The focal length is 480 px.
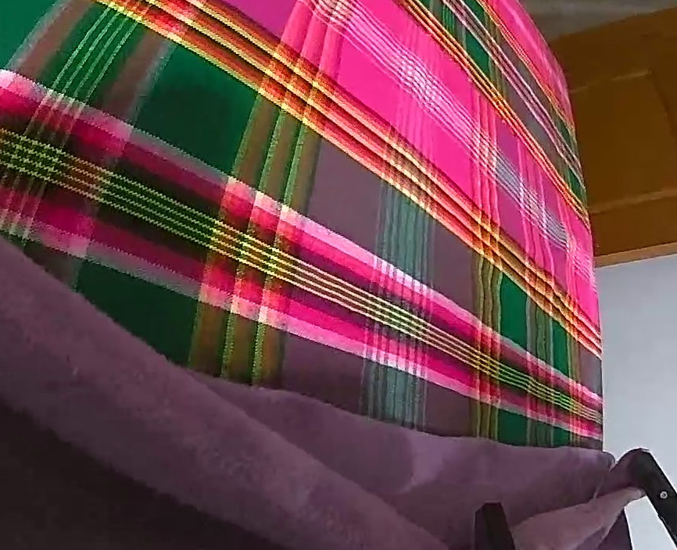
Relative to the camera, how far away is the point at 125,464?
9.1cm

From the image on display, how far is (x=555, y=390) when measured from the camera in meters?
0.285

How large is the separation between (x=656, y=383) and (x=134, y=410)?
1.202m

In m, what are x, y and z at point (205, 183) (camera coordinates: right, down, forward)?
(-0.038, -0.027, 0.131)

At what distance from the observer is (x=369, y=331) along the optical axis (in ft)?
0.543

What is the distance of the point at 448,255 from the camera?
21.7 centimetres

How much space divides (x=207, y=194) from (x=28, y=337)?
0.063 metres

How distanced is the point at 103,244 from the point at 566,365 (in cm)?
31.0

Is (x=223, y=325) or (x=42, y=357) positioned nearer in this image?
(x=42, y=357)

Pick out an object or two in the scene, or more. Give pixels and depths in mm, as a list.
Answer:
- purple cloth (121,467): 90 mm

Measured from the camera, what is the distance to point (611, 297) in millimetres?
1149

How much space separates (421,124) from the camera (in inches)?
9.00

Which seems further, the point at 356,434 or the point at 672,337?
the point at 672,337

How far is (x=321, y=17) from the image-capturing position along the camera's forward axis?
190mm

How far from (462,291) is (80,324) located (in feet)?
0.557

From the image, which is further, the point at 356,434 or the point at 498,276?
the point at 498,276

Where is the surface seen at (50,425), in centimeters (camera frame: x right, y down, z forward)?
(-6.2, 2.6, 8.3)

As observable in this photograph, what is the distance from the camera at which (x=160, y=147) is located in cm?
12.3
